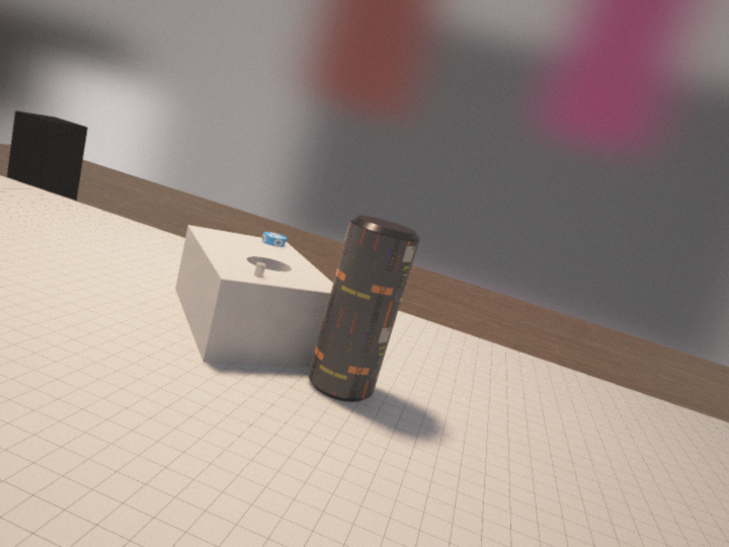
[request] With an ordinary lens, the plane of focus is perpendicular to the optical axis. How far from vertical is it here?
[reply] About 13 deg
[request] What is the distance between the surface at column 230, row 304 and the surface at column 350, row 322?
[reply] About 9 cm
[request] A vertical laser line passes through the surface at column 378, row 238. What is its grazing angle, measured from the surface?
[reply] About 1 deg
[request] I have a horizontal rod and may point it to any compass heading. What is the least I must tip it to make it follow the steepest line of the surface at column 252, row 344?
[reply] About 90 deg
